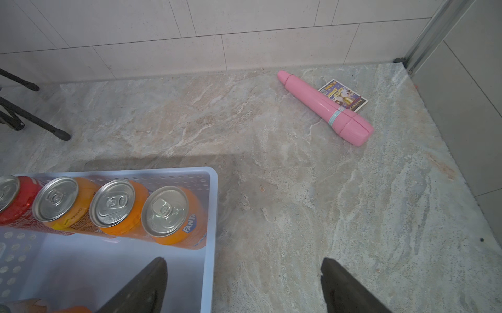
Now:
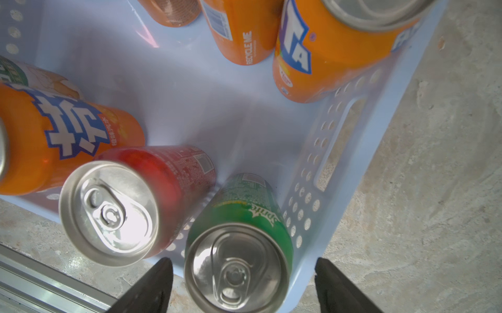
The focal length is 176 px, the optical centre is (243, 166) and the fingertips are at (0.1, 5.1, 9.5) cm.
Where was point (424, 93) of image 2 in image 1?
[267, 213]
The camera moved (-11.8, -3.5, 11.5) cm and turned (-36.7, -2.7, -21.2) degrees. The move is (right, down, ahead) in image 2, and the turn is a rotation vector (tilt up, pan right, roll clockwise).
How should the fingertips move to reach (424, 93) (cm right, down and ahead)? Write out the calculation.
Same point in image 1: (267, 213)
Lens distortion: small
Corrected for the turn = (267, 213) rotated by (36.7, 2.7, 21.2) degrees = (279, 106)
Parallax in x = 279 − 424 = -145 px
Pixels from centre = 279 − 243 = 36 px
Depth = (focal length × move right − pixels from centre × move ahead) ÷ parallax = (176 × (-11.8) − 36 × 11.5) ÷ (-145) = (-2076.8 − 414) ÷ (-145) = -2490.8 ÷ (-145) = 17.2 cm
Right of the camera ≈ 17.7 cm
Down from the camera ≈ -6.7 cm
Offset = (right, down, depth) − fingertips = (17.7, -6.7, 17.2) − (0.1, 5.1, 9.5) = (17.6, -11.8, 7.7) cm
Would closing now pinch that exact spot? no
